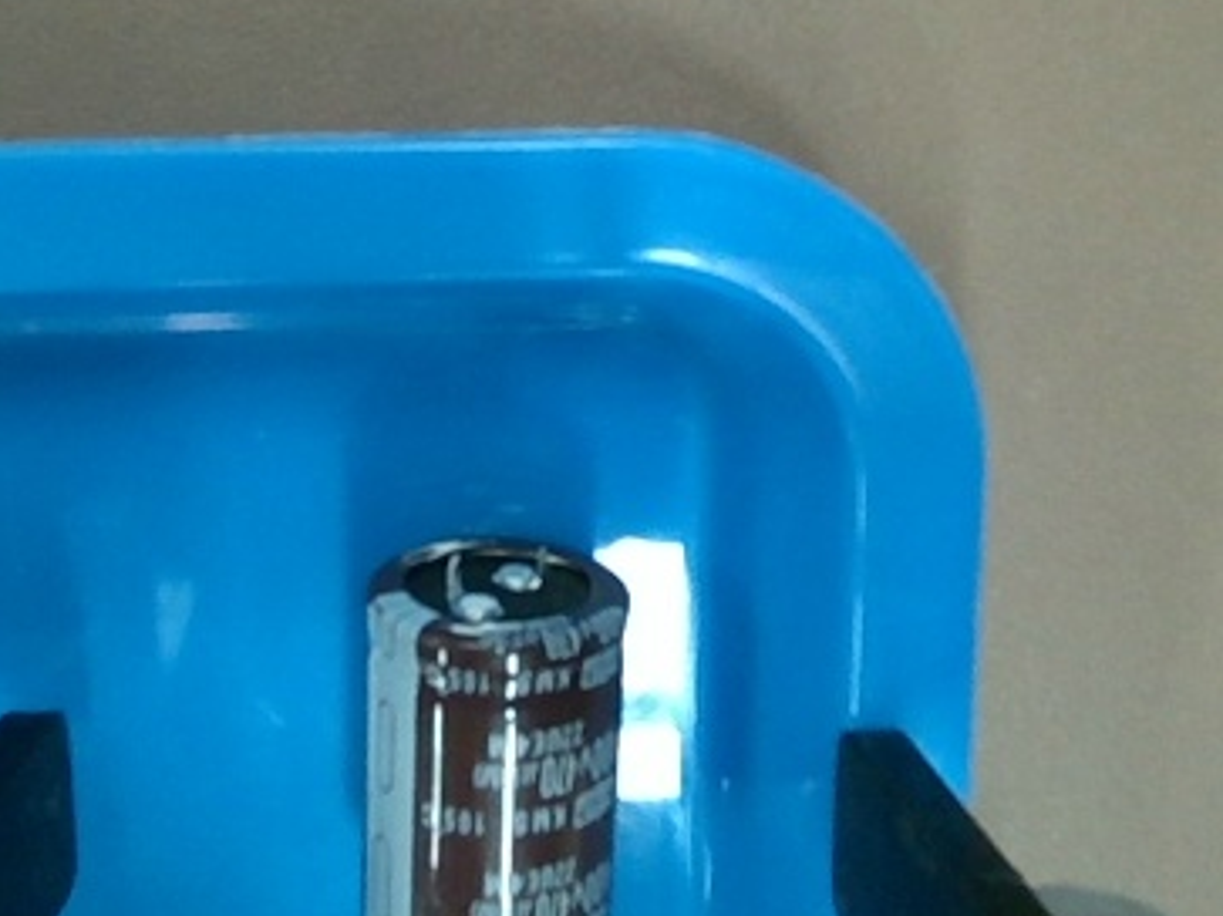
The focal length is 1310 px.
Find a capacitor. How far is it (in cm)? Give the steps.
Pixel: (500, 779)
Edge pixels: (369, 779), (619, 783)
Size in the image = sqrt((619 - 369)**2 + (783 - 779)**2) = 250 px
True size ~ 2.7 cm
Depth = focal length * true size / size in the image = 1310 * 2.7 / 250 = 14.1 cm
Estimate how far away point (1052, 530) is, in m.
0.17
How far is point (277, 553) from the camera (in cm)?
16.1
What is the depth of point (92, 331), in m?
0.15
